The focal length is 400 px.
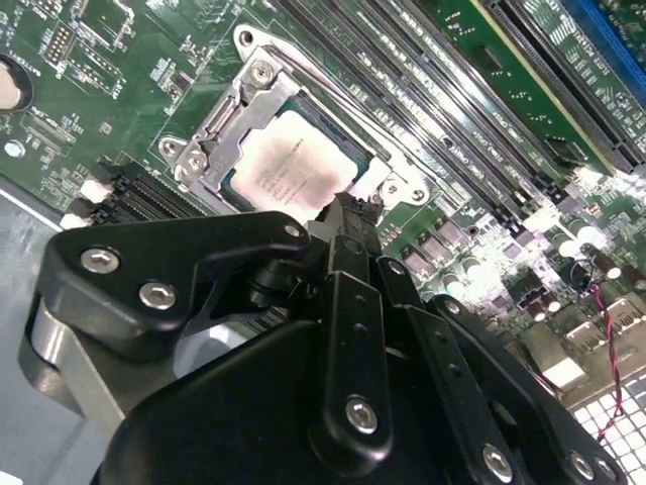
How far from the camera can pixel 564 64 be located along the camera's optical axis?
0.14 metres

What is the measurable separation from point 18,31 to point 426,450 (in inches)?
7.78

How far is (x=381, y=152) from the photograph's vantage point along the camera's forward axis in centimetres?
16.5

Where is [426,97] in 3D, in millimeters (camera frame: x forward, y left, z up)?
(156, -41, 56)

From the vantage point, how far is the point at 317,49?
150 millimetres

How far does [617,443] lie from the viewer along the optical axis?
163 millimetres

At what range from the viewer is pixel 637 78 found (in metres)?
0.14

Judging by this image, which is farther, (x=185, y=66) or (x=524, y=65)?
(x=185, y=66)

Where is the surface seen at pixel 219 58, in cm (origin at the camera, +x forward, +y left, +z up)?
(15.4, 3.9, 7.1)

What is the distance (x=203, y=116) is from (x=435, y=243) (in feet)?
0.37

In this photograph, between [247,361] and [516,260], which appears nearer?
[247,361]

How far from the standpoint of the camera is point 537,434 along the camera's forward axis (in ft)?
0.28

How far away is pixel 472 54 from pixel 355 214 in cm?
6.9

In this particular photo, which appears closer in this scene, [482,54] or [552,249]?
[482,54]

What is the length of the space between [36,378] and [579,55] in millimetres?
193

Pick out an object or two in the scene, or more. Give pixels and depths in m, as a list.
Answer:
- cpu cover [217, 132]: 0.162 m

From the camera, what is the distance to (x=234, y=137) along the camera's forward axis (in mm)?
161

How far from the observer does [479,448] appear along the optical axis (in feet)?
0.22
